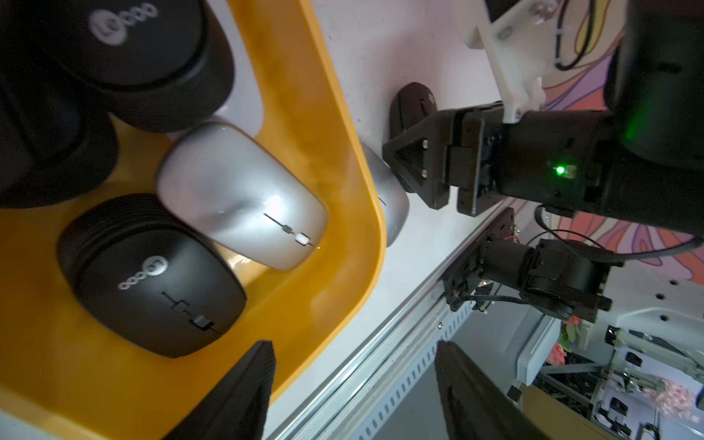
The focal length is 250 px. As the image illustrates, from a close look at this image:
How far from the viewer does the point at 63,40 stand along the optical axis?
80 millimetres

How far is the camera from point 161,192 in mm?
122

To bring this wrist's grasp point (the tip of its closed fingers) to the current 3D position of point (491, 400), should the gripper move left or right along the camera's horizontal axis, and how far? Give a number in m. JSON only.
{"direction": "right", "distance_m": 0.036}

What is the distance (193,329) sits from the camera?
146 millimetres

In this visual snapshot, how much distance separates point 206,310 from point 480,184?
0.624ft

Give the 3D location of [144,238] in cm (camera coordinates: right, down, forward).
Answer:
(-10.0, 1.0, 11.8)

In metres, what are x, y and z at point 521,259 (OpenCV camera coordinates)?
(0.227, 0.055, 0.330)

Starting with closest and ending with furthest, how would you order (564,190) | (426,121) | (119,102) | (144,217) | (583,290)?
1. (119,102)
2. (144,217)
3. (564,190)
4. (426,121)
5. (583,290)

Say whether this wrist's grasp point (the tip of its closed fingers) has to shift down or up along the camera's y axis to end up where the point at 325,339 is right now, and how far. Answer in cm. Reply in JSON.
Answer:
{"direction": "down", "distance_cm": 2.4}

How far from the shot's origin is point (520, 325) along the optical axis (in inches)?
23.13

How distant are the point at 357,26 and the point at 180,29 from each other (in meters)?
0.15

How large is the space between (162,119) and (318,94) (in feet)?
0.24

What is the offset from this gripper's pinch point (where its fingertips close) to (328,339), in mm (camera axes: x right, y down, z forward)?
(-16, 24, 64)

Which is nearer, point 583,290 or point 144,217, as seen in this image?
point 144,217

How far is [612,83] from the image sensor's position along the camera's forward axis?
0.379 ft

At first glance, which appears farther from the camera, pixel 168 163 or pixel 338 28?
pixel 338 28

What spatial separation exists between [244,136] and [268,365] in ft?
0.34

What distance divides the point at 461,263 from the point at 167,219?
342 mm

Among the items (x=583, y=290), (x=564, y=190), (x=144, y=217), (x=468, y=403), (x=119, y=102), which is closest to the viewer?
(x=468, y=403)

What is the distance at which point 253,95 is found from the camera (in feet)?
0.47

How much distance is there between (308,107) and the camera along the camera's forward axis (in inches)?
5.85

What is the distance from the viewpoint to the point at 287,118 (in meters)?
0.17

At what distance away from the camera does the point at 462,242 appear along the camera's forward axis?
358 millimetres

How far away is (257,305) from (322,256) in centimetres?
6.1

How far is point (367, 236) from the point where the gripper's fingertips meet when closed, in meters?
0.09

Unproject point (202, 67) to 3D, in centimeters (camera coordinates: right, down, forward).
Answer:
(-5.9, -5.5, 9.7)

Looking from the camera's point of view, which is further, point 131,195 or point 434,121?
point 434,121
